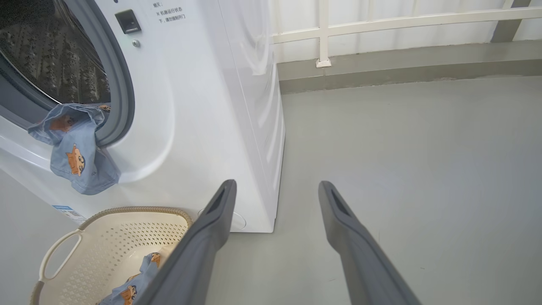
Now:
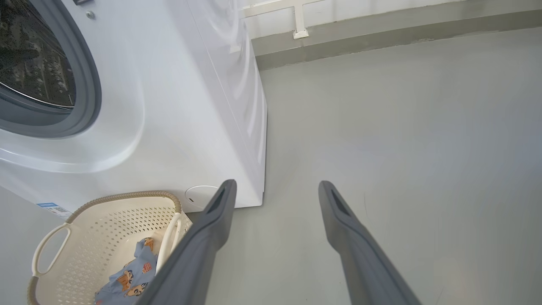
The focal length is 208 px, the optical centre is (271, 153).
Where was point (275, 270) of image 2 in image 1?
out of view
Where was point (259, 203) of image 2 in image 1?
[270, 230]
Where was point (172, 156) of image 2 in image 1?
[193, 176]
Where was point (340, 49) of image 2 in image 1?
[361, 80]
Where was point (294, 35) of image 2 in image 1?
[317, 64]
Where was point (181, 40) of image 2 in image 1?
[221, 73]
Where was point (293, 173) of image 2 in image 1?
[307, 202]
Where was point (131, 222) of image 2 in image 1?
[141, 234]
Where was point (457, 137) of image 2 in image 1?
[479, 182]
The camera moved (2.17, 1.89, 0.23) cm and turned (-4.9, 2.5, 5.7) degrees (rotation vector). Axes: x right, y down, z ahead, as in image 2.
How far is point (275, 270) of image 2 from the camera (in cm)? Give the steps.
In image 1: out of view, so can't triangulate
Estimated depth ≈ 41.5 cm
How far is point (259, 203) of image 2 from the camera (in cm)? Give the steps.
In image 1: (270, 230)
Lens distortion: small
Without the rotation = (270, 230) rotated by (4.9, -2.5, -5.7) degrees = (268, 211)
Parallax in x = 268 − 259 = 9 px, too small to triangulate
Estimated depth ≈ 50.3 cm
